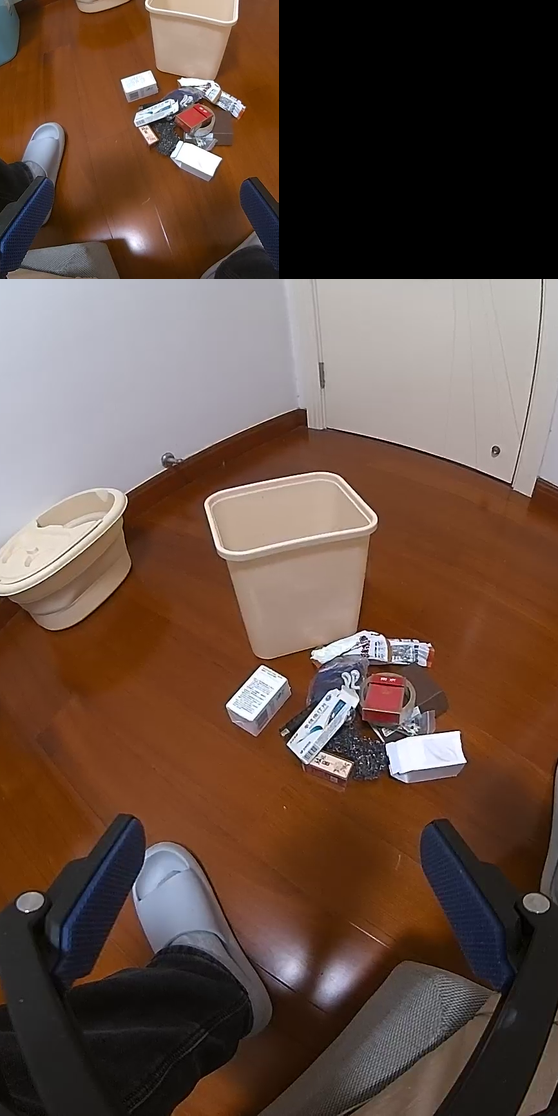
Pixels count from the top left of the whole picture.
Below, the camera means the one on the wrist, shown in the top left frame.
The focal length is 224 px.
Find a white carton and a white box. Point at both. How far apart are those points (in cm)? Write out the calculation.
White carton: at (198, 160), depth ≈ 50.3 cm
White box: at (139, 85), depth ≈ 61.6 cm
Offset in the image plane ≈ 23.3 cm
Depth offset = 61.6 - 50.3 = 11.3 cm
Straight-line distance = sqrt(offset in the image plane^2 + depth offset^2) = sqrt(23.3^2 + 11.3^2) = 25.9 cm
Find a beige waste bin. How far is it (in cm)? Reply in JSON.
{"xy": [193, 26], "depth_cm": 50.3}
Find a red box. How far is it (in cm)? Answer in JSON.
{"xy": [193, 117], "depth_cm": 52.9}
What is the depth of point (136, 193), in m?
0.516
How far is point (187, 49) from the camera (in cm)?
57.9
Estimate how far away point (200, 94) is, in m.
0.594
